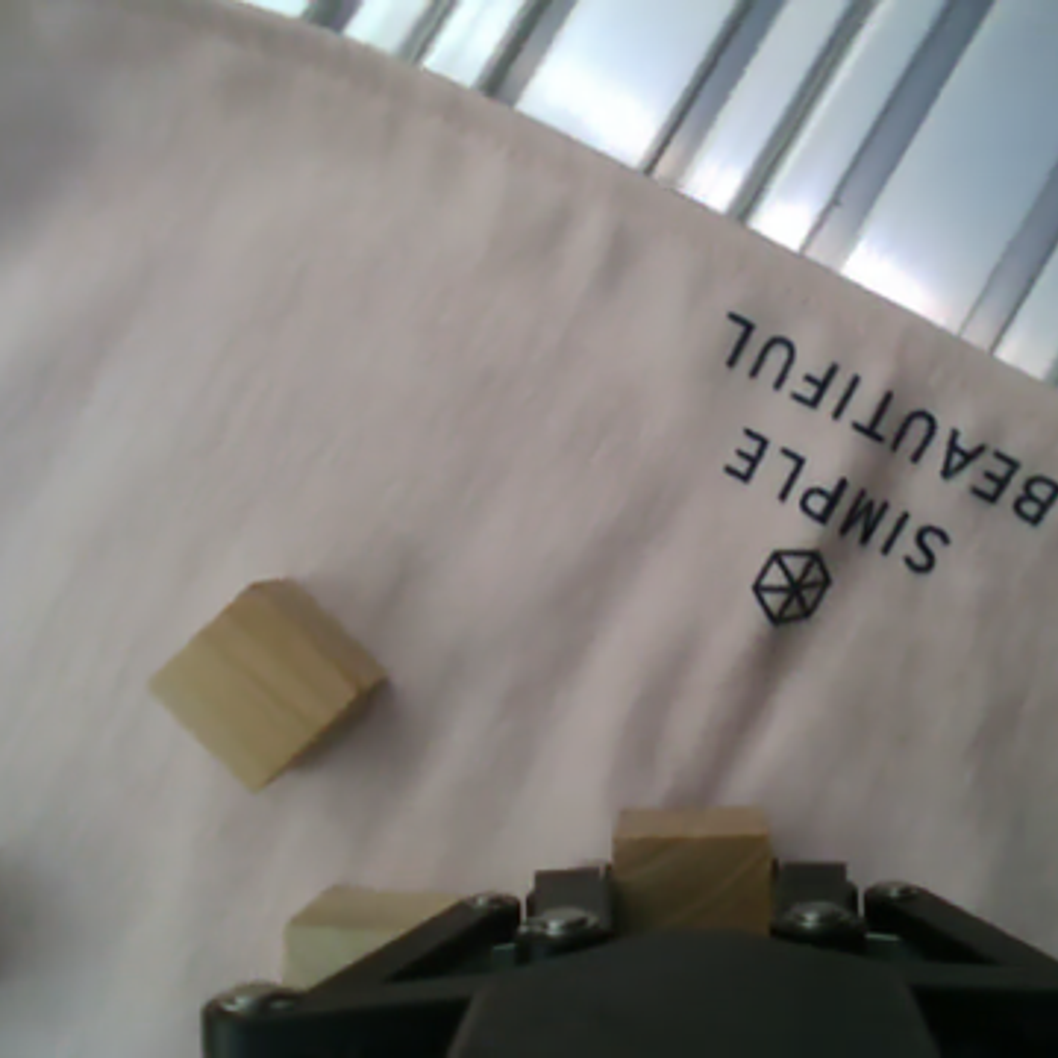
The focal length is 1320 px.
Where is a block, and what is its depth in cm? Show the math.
Pixel: (271, 677)
Opposite edges: (203, 744), (330, 617)
Size in the image = √((330 - 203)² + (744 - 617)²) = 180 px
Actual size ≈ 3.4 cm
Distance = focal length · actual size / size in the image = 1320 · 3.4 / 180 = 24.9 cm
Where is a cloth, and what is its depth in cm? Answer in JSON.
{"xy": [230, 321], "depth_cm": 28.7}
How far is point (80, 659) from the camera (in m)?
0.285
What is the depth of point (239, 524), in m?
0.287
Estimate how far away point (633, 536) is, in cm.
28.9
